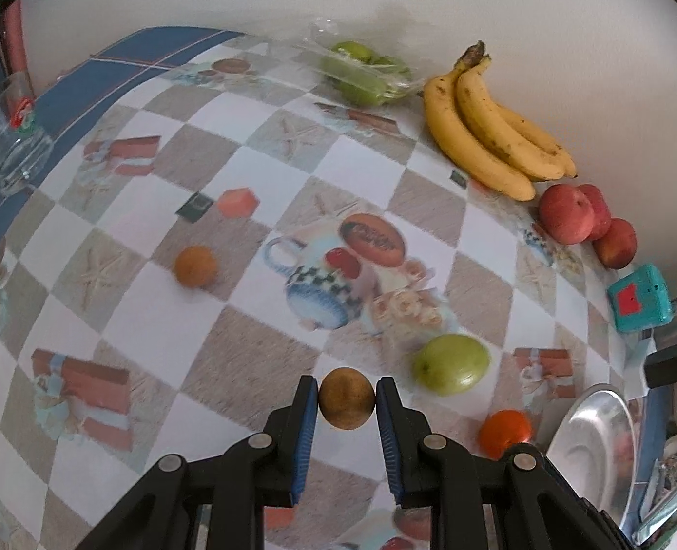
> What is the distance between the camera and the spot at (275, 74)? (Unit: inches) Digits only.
11.8
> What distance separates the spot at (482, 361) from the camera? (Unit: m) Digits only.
0.168
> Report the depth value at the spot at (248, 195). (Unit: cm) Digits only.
21.4
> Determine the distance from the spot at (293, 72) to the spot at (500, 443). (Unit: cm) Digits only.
42.8
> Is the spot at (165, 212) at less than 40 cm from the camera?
Yes.
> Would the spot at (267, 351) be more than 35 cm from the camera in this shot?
No.
